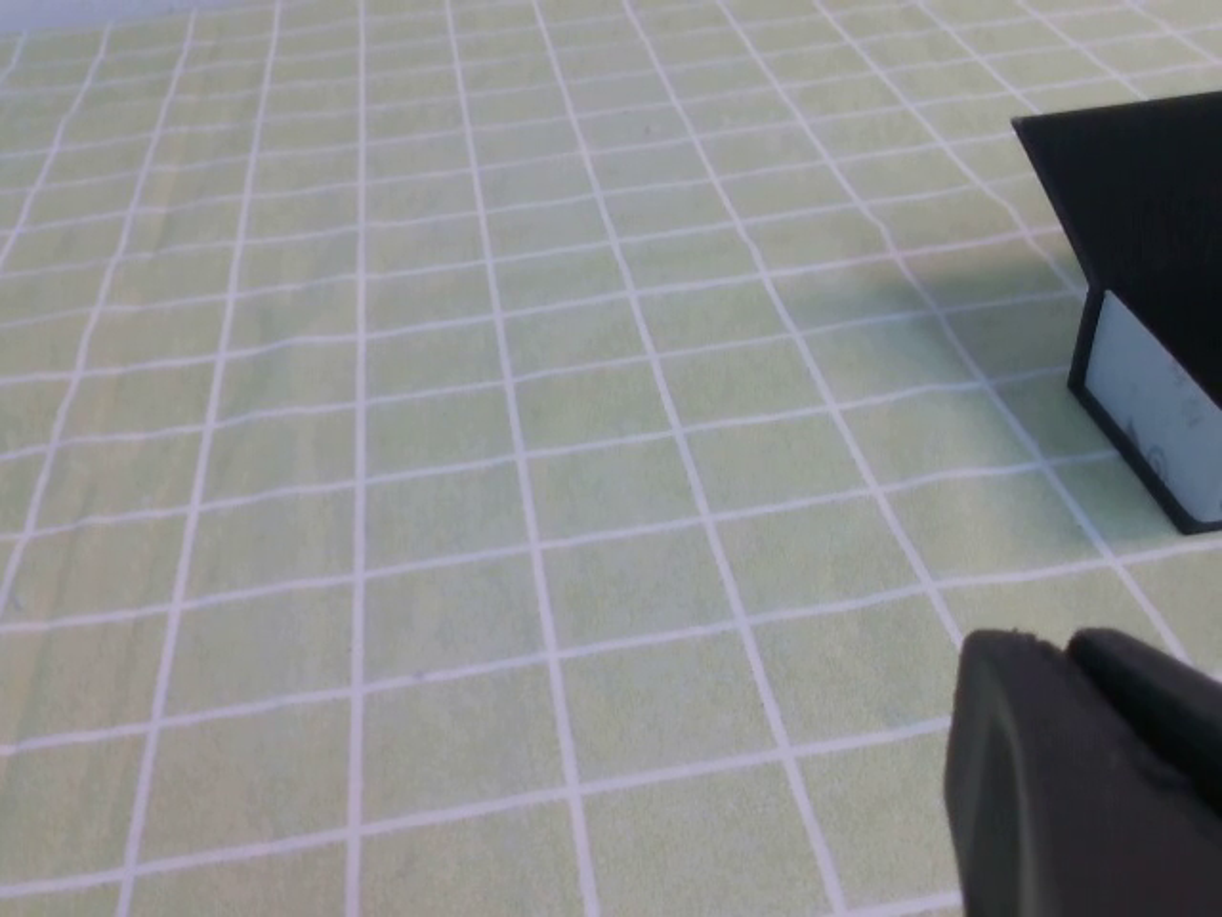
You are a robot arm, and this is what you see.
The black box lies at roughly three hundred twenty-five millimetres from the camera.
